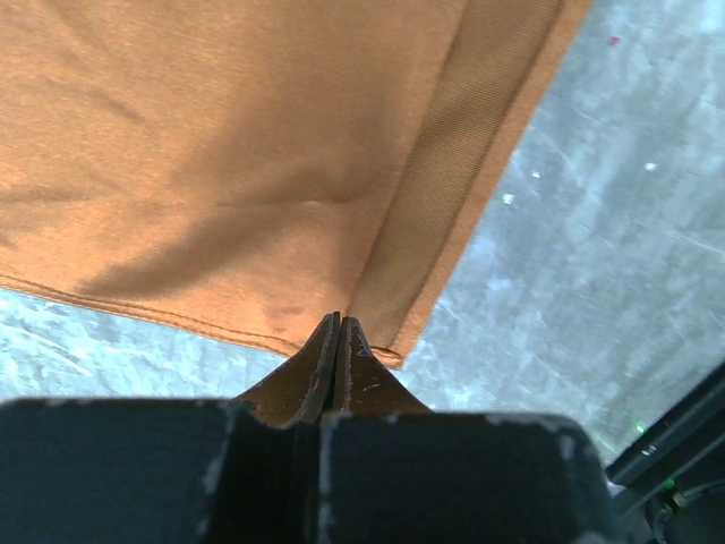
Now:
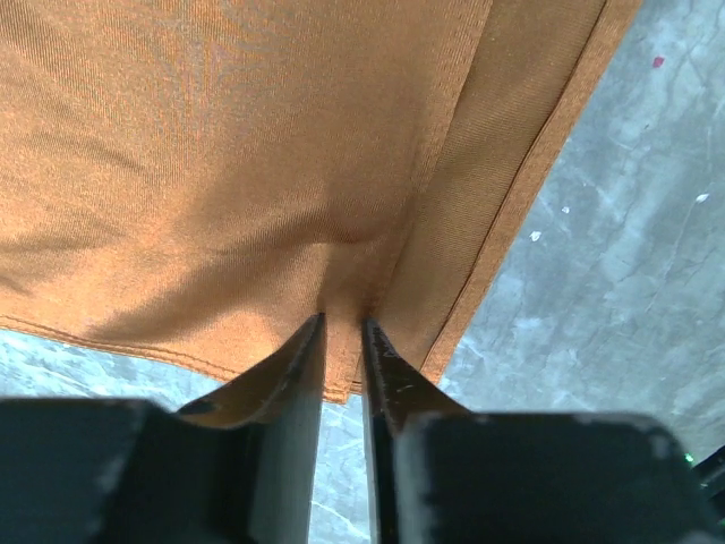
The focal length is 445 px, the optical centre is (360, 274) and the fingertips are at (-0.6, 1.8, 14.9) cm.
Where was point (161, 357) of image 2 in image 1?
[146, 316]
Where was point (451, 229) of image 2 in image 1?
[433, 189]
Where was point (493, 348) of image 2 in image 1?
[467, 309]
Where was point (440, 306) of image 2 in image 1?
[419, 266]
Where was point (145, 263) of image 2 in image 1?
[141, 214]
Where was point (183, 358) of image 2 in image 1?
[170, 316]
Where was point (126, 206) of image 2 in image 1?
[124, 157]
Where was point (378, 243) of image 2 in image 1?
[367, 202]
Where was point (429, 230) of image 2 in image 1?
[414, 190]
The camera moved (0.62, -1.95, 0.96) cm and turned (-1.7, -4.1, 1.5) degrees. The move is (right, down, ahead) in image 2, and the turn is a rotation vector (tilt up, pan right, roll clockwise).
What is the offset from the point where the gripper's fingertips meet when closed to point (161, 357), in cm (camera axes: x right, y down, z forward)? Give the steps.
Same point in image 1: (146, 316)
Lens distortion: small
Without the rotation = (146, 316) rotated by (1.7, 4.1, -1.5) degrees = (185, 307)
Parallax in y = 307 − 357 = -50 px
Pixels from centre = 307 − 274 = 33 px
Depth = (focal length × move down − pixels from centre × move ahead) / parallax = (445 × (-1.95) − 33 × 0.96) / (-50) = (-867.75 − 31.68) / (-50) = -899.43 / (-50) = 18.0 cm
Right of the camera = (x − centre x) × depth / focal length = (161 − 360) × 18.0 / 445 = -8.0 cm
Down from the camera = (y − centre y) × depth / focal length = (357 − 274) × 18.0 / 445 = 3.4 cm
Offset = (right, down, depth) − fingertips = (-8.0, 3.4, 18.0) − (-0.6, 1.8, 14.9) = (-7.4, 1.6, 3.1) cm
Would closing now pinch that exact spot? no
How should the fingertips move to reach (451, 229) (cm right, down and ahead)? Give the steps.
Same point in image 1: (433, 189)
Lens distortion: small
Without the rotation = (433, 189) rotated by (1.7, 4.1, -1.5) degrees = (464, 172)
Parallax in y = 172 − 229 = -57 px
Pixels from centre = 172 − 274 = -102 px
Depth = (focal length × move down − pixels from centre × move ahead) / parallax = (445 × (-1.95) − (-102) × 0.96) / (-57) = (-867.75 − (-97.92)) / (-57) = -769.83 / (-57) = 13.5 cm
Right of the camera = (x − centre x) × depth / focal length = (451 − 360) × 13.5 / 445 = 2.8 cm
Down from the camera = (y − centre y) × depth / focal length = (229 − 274) × 13.5 / 445 = -1.4 cm
Offset = (right, down, depth) − fingertips = (2.8, -1.4, 13.5) − (-0.6, 1.8, 14.9) = (3.4, -3.2, -1.4) cm
Would closing now pinch that exact spot? no
